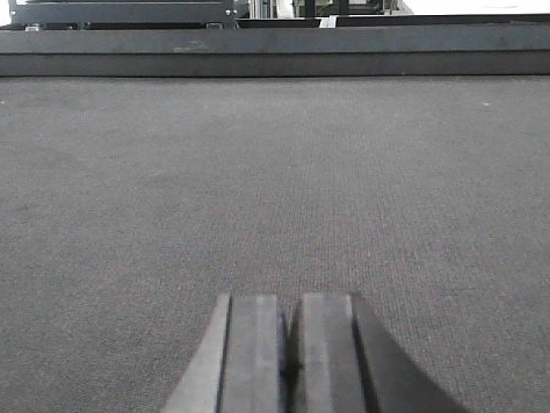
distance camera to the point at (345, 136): 665 mm
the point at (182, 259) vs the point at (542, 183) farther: the point at (542, 183)
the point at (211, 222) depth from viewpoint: 476 mm
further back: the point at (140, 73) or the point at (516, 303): the point at (140, 73)
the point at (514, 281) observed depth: 380 mm
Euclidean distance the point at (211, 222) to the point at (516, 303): 238 mm
